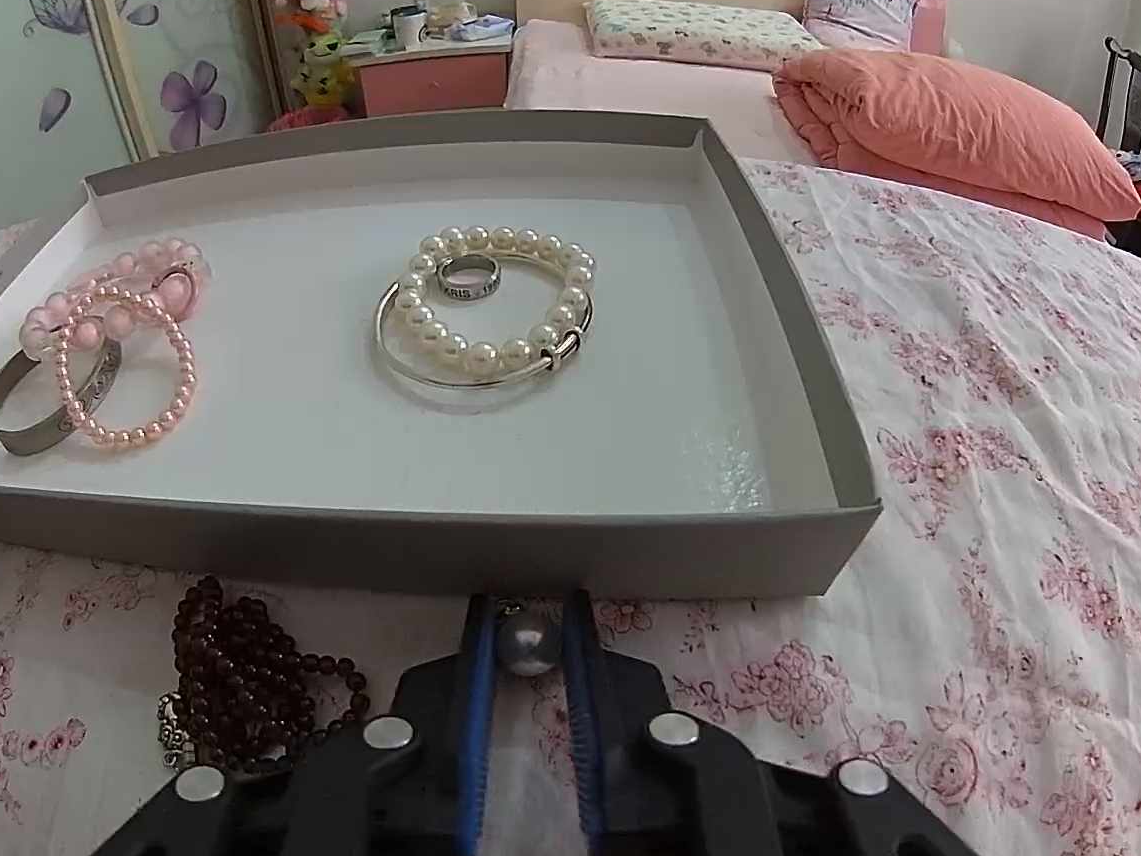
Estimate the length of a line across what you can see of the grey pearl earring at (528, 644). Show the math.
Real size ≈ 1.3 cm
Opposite edges: (522, 677), (534, 612)
Size in pixels = √((534 − 522)² + (677 − 612)²) = 66 px
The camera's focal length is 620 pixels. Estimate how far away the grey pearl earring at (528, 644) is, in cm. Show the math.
Distance = focal length × real size / size in pixels = 620 × 1.3 / 66 = 12.2 cm
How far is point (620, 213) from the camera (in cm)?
23.8
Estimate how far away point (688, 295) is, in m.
0.200
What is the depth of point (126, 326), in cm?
18.6
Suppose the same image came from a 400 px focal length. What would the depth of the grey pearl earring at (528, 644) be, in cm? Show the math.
Distance = focal length × real size / size in pixels = 400 × 1.3 / 66 = 7.9 cm
